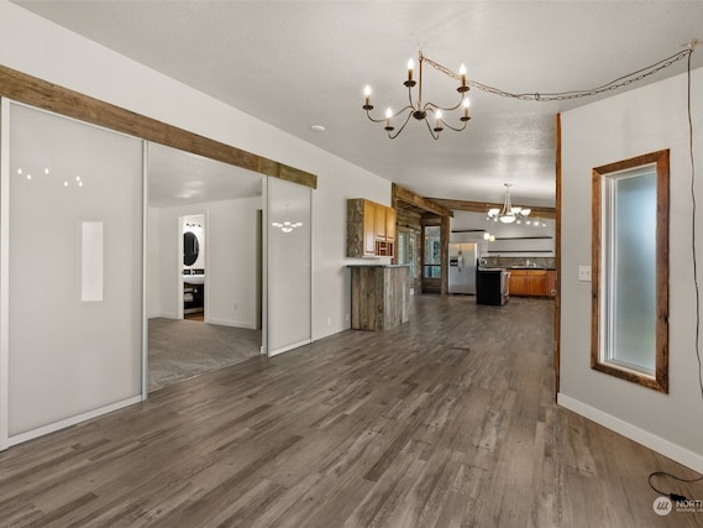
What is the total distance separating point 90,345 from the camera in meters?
2.78

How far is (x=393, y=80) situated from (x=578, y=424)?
3225 mm

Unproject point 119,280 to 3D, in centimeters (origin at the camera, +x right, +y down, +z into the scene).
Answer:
(-191, 13, 297)

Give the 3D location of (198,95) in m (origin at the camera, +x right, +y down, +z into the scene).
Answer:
(-1.51, -1.66, 3.56)

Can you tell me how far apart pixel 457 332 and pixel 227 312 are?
14.2 feet

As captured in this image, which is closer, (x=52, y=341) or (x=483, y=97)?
(x=52, y=341)

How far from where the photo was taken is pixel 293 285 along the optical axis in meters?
5.00

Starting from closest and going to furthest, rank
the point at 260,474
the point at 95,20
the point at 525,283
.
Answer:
the point at 260,474 → the point at 95,20 → the point at 525,283

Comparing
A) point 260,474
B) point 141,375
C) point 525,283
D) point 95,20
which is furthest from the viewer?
point 525,283

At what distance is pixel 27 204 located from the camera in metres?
2.42

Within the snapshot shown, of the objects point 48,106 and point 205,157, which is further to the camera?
point 205,157

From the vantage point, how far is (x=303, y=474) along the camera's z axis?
2104 mm

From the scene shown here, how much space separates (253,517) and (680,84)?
377cm

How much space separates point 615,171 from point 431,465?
8.63 ft

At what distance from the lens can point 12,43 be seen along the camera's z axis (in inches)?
92.5

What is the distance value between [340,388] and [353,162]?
4.08 m

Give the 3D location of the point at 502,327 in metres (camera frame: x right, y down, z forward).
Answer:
(2.82, 1.18, 6.79)

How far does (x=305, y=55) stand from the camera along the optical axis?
9.24 ft

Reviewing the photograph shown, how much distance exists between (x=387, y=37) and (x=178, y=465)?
10.2 ft

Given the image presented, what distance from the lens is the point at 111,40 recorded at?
2.72 metres

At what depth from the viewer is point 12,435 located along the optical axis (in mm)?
2354

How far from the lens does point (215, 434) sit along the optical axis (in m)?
2.58

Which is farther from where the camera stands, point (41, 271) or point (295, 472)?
point (41, 271)
